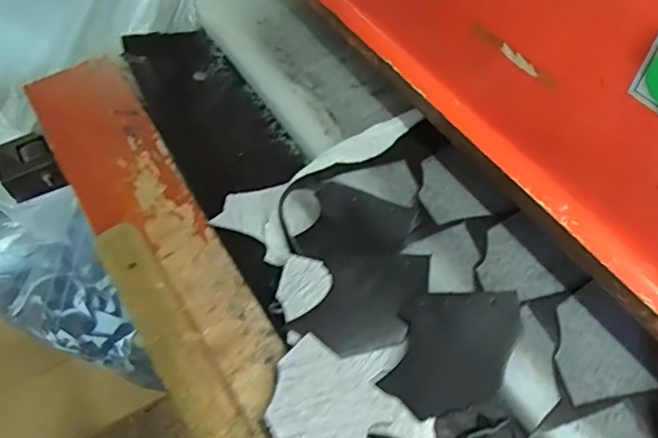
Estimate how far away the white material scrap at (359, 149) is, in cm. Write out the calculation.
Opposite edges: (416, 110), (268, 264)
Real size: about 23.4 cm
Apparent size = sqrt((416 - 268)^2 + (264 - 110)^2) = 214 px
Focal length: about 550 px
Distance from the camera = focal length * real size / apparent size = 550 * 23.4 / 214 = 60.1 cm
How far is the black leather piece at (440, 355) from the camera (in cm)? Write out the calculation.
Opposite edges: (376, 383), (501, 382)
Real size: about 11.1 cm
Apparent size = sqrt((501 - 376)^2 + (383 - 382)^2) = 125 px
Distance from the camera = focal length * real size / apparent size = 550 * 11.1 / 125 = 48.8 cm
